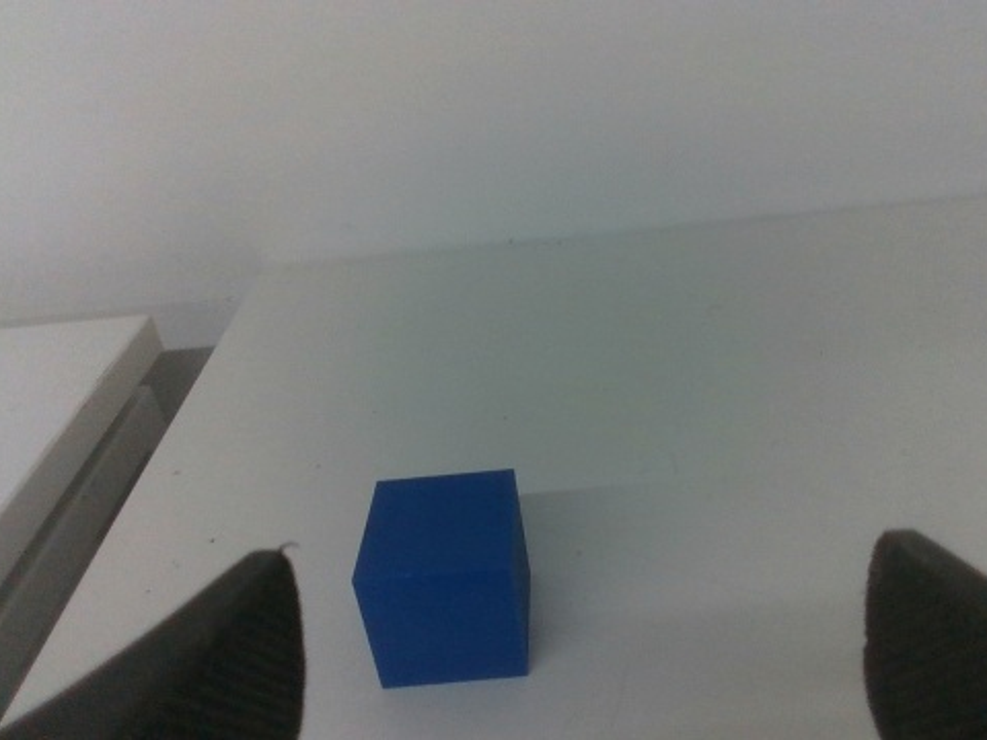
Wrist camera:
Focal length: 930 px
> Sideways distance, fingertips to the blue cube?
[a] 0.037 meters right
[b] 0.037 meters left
[b] 0.037 meters left
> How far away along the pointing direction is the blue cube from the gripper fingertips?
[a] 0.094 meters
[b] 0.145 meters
[b] 0.145 meters
